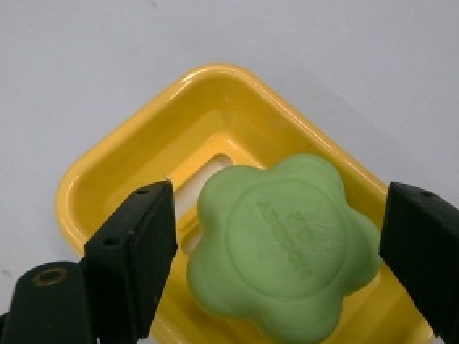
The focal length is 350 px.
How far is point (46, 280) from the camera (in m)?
0.062
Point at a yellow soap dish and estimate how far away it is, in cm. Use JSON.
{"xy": [149, 170], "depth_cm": 14.7}
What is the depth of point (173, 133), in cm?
14.6
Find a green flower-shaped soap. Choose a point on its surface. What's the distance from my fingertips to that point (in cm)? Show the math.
Where the fingertips would meet: at (276, 214), depth: about 11.2 cm
Green flower-shaped soap: at (282, 246), depth: about 10.8 cm
Forward = object depth - fingertip depth = 10.8 - 11.2 = -0.4 cm
Right of the fingertips: about 0.1 cm
Down from the fingertips: about 1.0 cm
Total distance = sqrt(forward^2 + right^2 + down^2) = sqrt((-0.4)^2 + 0.1^2 + 1.0^2) = 1.1 cm
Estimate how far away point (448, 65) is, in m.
0.189
